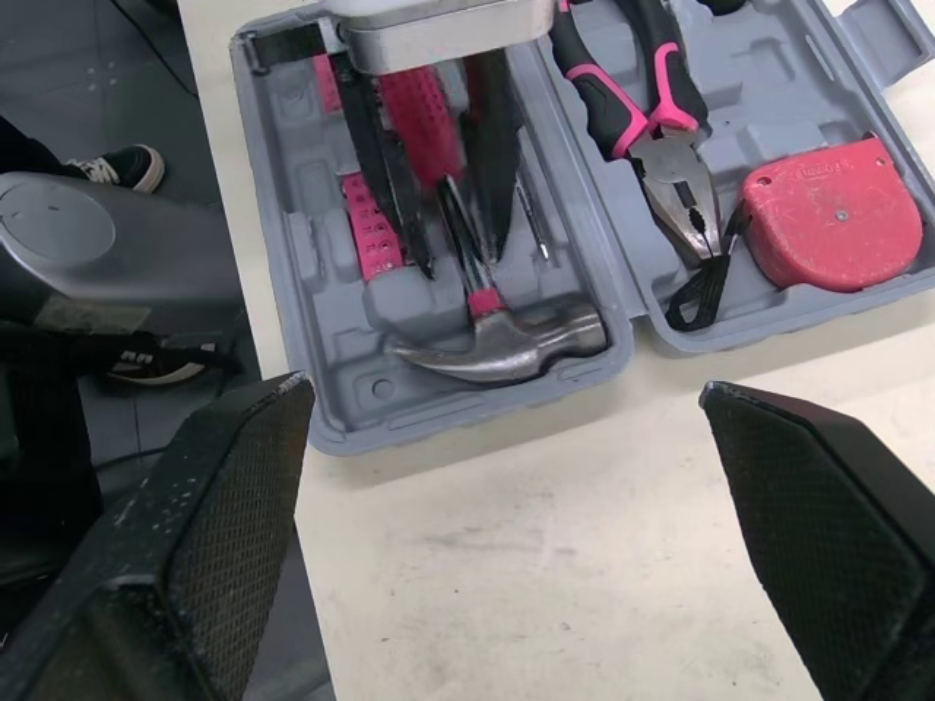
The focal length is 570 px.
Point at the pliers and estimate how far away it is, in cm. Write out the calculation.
Location: (658, 138)
Edges: (599, 147), (702, 99)
Size in pixels = √((702 − 599)² + (147 − 99)²) = 114 px
Real size ≈ 4.7 cm
Depth = focal length × real size / size in pixels = 570 × 4.7 / 114 = 23.5 cm
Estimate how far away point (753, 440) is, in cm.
8.6
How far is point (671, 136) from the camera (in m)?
0.224
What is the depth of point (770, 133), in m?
0.224
